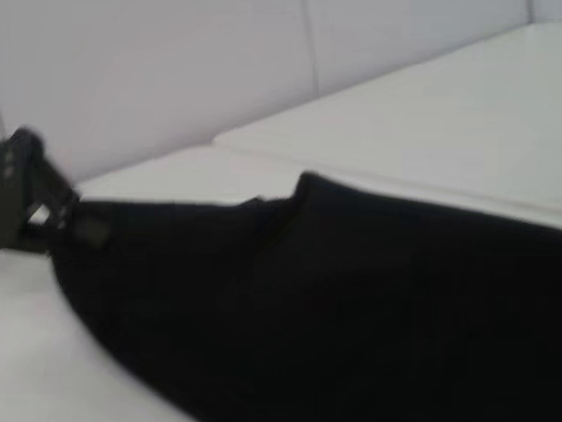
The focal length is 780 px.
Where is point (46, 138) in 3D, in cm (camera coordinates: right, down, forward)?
(-23.5, -7.3, 77.4)

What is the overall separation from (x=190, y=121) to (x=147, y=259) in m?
0.376

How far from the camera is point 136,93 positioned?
32.42 inches

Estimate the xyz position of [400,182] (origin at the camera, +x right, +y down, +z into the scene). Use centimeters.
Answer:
(9.4, -2.3, 61.8)

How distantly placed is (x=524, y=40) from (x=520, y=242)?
0.680 m

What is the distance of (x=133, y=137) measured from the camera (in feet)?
2.732

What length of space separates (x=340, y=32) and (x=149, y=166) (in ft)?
1.040

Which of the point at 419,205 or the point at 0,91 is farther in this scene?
the point at 0,91

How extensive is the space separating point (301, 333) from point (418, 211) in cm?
17.3

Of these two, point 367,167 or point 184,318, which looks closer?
point 184,318

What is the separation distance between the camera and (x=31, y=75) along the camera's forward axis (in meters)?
0.752

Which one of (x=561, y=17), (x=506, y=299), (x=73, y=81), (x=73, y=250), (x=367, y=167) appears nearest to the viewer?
(x=506, y=299)

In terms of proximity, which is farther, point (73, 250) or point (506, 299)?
point (73, 250)

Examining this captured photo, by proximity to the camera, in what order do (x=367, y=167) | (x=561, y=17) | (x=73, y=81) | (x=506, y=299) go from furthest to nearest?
(x=561, y=17) > (x=73, y=81) > (x=367, y=167) > (x=506, y=299)

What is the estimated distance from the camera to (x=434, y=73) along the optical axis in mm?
985

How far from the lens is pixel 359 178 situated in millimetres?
647

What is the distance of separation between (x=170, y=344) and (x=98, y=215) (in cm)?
15.4

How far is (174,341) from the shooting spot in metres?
0.421

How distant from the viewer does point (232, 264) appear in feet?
1.651

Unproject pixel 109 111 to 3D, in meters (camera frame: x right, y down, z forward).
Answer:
(-0.179, -0.105, 0.809)

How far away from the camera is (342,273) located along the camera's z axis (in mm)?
470

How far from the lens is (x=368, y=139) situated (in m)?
0.756

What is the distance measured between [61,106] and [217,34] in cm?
19.8
